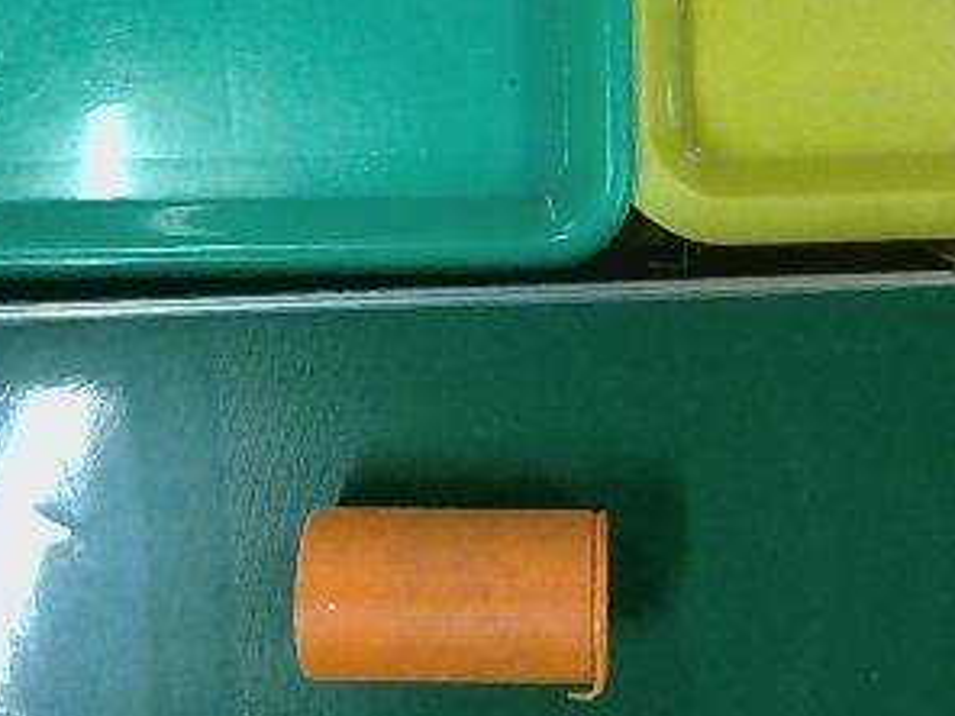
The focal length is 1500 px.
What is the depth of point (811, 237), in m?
0.448
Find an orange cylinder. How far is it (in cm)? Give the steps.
Pixel: (411, 591)
Opposite edges: (295, 600), (604, 604)
Span in the image = √((604 − 295)² + (604 − 600)²) = 309 px
Actual span ≈ 8.2 cm
Depth = focal length × actual span ÷ span in the image = 1500 × 8.2 ÷ 309 = 39.8 cm
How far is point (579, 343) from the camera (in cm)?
41.6
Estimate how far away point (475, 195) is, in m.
0.471
